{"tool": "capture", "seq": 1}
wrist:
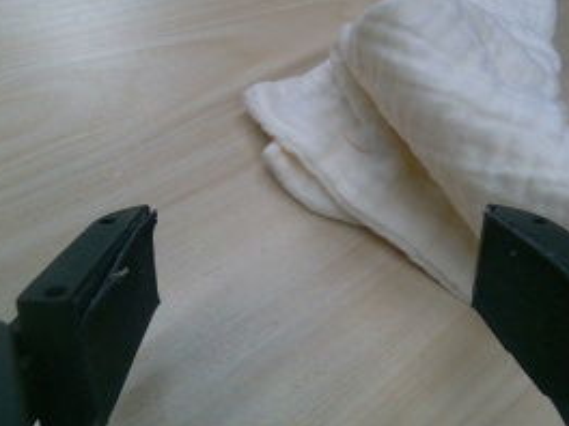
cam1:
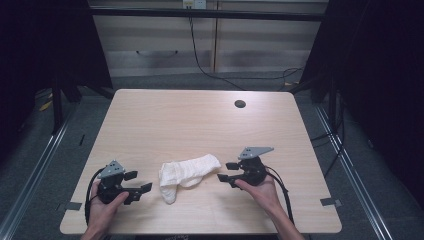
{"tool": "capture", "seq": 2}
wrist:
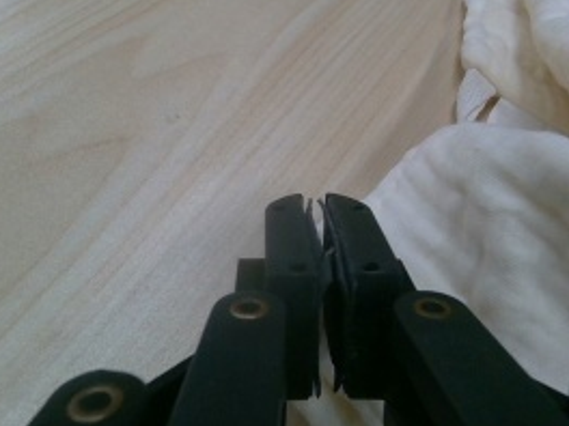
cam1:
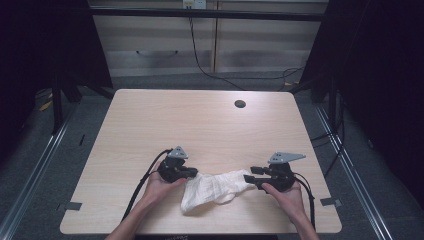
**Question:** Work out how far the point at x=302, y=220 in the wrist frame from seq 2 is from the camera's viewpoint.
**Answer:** 9.4 centimeters or so.

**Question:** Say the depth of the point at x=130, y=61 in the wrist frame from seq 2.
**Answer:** 13.4 centimeters.

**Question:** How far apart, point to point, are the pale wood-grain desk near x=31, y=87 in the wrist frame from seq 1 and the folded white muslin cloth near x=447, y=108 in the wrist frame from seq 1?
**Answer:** Just about 14.9 centimeters.

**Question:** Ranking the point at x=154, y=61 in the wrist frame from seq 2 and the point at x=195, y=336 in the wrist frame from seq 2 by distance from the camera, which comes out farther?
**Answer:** The point at x=154, y=61 in the wrist frame from seq 2, by depth.

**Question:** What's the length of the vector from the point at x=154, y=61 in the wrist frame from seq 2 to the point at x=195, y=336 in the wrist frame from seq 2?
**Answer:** About 8.2 centimeters apart.

